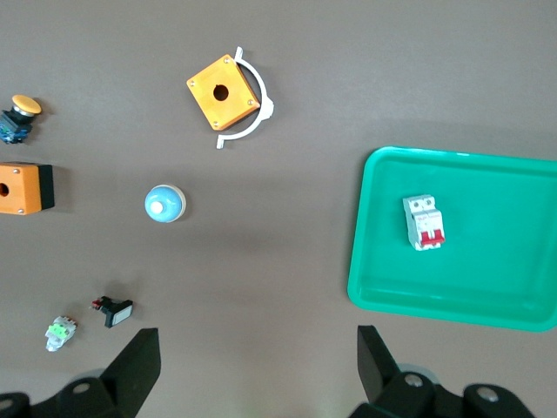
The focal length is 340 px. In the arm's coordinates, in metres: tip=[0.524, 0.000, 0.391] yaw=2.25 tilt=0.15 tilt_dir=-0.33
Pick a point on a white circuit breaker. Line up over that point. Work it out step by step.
White circuit breaker: at (424, 219)
Where the gripper would land: (301, 200)
Gap right in the picture: about 0.175 m
Gap up in the picture: about -0.016 m
Picture right, in the arm's axes = (cos(yaw), sin(yaw)) = (cos(2.25), sin(2.25)) = (-0.628, 0.778)
Picture up, in the arm's axes = (-sin(yaw), cos(yaw)) = (-0.778, -0.628)
Move = gap right * picture right + gap up * picture up = 0.175 * (-0.628, 0.778) + (-0.016) * (-0.778, -0.628) = (-0.097, 0.146) m
Goal = tip + move = (0.524, 0.000) + (-0.097, 0.146) = (0.427, 0.146) m
Length of the move = sqrt((-0.097)^2 + 0.146^2) = 0.175 m
Lined up to begin with (within 0.02 m)? 0.175 >= 0.02, so no
